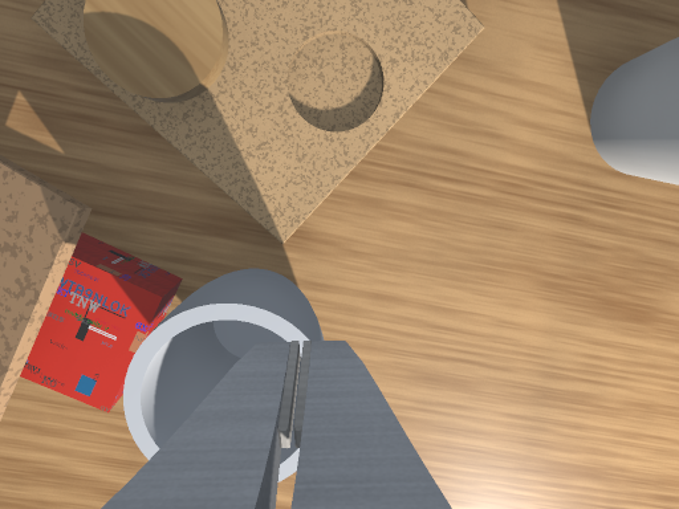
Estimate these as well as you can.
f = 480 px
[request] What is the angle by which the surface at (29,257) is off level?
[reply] 17 degrees
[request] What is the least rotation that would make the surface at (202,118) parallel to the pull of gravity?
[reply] 90 degrees
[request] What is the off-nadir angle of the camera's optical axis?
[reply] 11 degrees
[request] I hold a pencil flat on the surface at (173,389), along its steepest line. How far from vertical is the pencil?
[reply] 2 degrees
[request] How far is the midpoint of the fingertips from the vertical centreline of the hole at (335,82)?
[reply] 2.9 inches
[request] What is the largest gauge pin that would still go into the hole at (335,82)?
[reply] 1.6 inches
